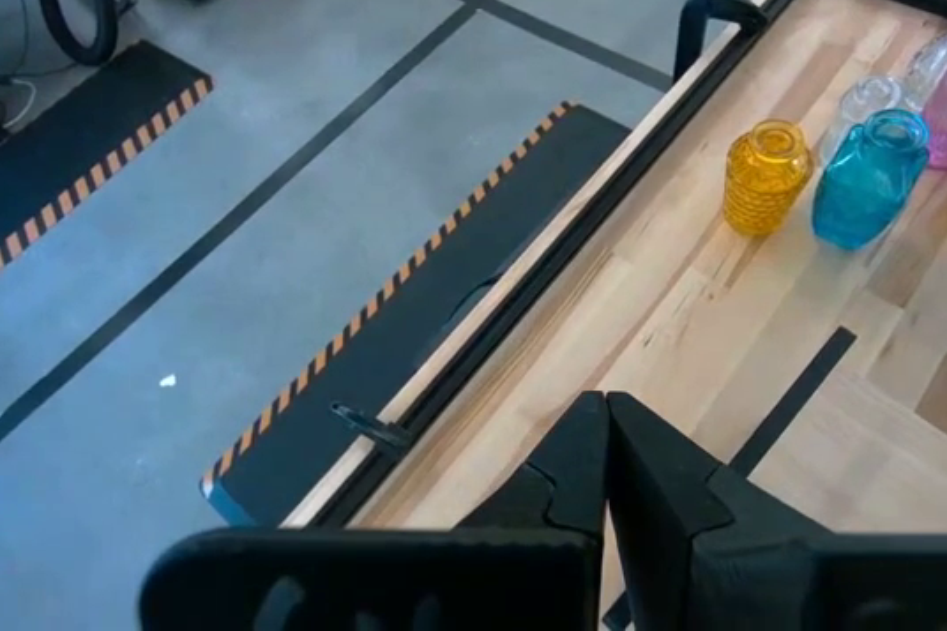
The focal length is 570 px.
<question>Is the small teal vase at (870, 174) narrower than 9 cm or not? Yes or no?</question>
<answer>Yes.</answer>
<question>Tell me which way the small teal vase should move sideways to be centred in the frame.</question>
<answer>left</answer>
